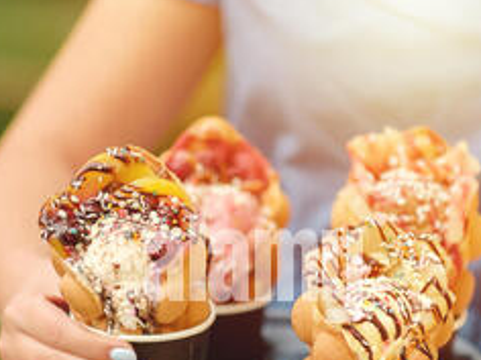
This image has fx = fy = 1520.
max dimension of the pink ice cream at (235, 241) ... 7.5 cm
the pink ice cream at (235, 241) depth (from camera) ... 97.8 cm
